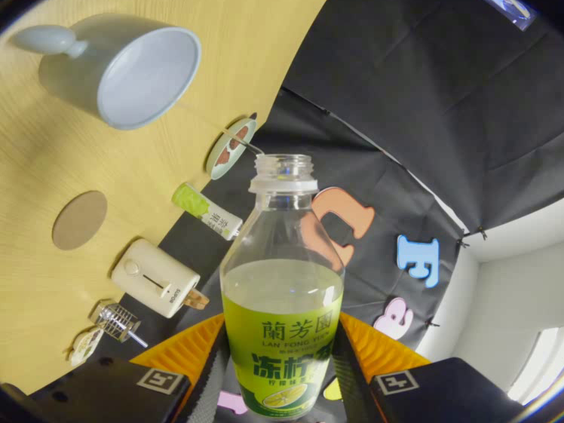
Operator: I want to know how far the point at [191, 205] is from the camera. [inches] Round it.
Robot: 22
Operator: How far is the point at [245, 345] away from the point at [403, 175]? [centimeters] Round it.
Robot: 117
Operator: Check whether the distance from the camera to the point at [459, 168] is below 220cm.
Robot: yes
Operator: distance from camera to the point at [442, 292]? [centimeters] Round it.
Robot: 108
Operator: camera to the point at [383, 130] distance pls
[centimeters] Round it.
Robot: 94
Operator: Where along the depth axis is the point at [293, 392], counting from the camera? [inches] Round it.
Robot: 4
